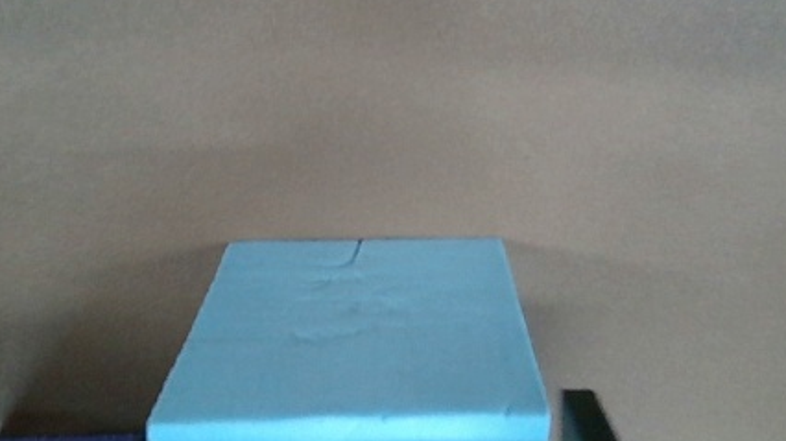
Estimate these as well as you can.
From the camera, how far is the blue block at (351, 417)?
Approx. 4.2 inches.

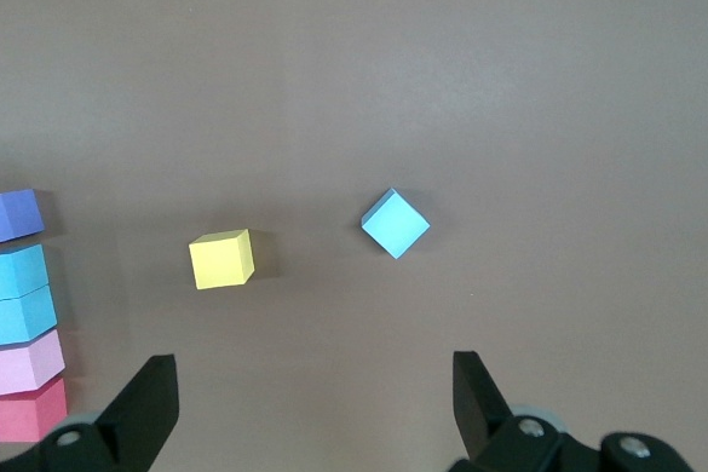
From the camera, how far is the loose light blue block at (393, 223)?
Approx. 22.7 inches.

